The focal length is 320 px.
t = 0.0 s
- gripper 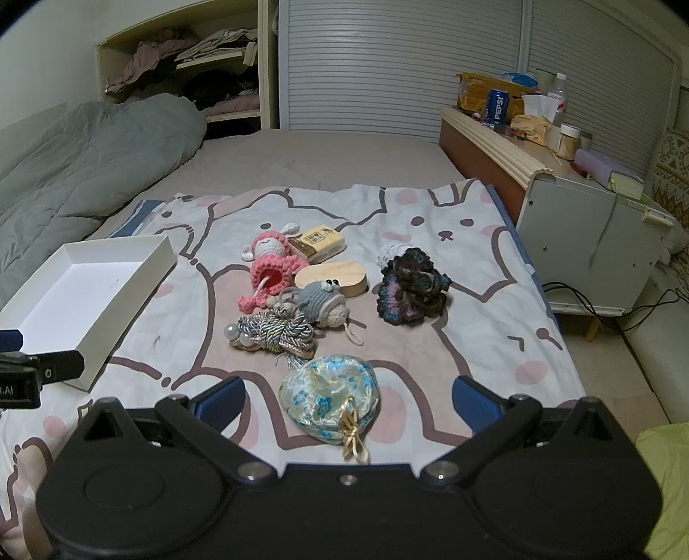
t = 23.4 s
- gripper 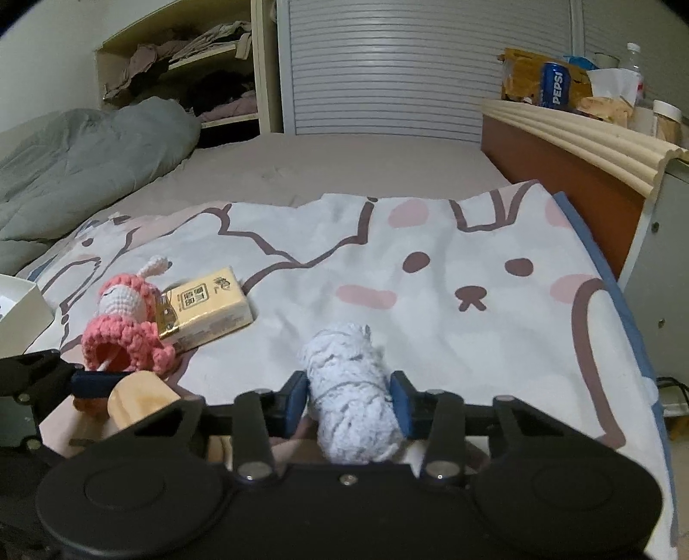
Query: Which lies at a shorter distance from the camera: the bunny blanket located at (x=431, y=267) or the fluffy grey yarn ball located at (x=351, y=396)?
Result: The fluffy grey yarn ball.
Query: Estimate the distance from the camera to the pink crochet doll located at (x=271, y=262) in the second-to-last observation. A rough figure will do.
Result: 0.38 m.
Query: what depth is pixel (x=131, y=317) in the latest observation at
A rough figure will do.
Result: 0.19 m.
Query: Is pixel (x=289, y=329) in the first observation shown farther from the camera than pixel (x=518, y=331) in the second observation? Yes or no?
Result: Yes.
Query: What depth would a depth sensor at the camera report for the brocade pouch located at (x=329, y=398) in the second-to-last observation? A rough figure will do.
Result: 0.25 m.
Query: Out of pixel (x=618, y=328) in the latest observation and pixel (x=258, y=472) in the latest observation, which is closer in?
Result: Pixel (x=258, y=472) in the latest observation.
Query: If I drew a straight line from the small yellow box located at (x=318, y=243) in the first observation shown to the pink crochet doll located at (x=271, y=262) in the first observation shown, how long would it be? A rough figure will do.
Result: 0.09 m.
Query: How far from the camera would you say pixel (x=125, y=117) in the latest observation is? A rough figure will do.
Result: 0.69 m.
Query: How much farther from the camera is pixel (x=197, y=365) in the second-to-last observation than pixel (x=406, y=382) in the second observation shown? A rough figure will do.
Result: 0.20 m.
